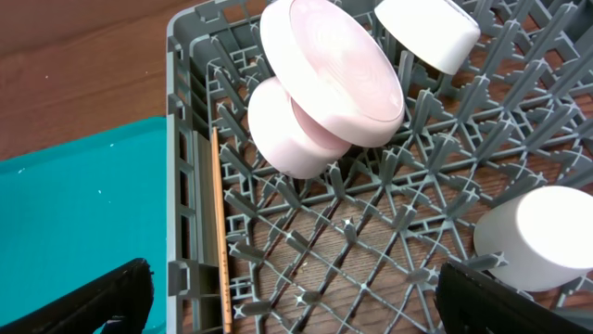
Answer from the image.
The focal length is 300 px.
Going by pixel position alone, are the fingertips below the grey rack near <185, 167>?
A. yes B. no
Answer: A
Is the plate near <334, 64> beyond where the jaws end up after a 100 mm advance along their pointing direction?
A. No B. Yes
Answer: B
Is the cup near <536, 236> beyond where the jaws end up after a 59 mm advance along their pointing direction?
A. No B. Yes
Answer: B
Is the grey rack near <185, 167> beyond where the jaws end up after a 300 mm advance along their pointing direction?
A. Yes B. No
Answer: B
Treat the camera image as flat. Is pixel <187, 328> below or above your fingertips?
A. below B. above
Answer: A
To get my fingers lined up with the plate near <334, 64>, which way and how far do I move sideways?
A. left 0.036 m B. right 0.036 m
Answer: B
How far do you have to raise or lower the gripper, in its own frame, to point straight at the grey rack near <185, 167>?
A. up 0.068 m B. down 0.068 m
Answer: B
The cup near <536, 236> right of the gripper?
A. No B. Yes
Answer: B
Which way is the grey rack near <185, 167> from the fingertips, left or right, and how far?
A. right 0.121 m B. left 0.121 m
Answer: B
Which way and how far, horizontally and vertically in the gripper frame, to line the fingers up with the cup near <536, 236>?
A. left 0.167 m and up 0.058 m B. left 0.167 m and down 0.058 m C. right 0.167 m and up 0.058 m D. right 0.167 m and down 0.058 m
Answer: D
